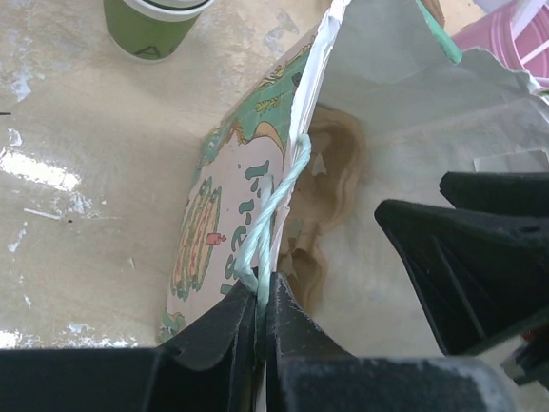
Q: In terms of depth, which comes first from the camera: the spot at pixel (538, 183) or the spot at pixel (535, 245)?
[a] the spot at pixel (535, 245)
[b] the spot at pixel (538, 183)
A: [a]
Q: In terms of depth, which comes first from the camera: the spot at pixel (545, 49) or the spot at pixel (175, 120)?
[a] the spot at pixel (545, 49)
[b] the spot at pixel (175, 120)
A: [b]
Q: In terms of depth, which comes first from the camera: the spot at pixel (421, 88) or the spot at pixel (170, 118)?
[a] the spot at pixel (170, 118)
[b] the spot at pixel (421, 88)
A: [b]
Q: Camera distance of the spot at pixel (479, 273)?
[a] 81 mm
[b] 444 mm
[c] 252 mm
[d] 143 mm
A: [d]
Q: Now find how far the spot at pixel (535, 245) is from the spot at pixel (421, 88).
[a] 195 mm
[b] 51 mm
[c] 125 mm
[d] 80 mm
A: [c]
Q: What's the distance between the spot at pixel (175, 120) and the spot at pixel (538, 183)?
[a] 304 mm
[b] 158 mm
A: [a]
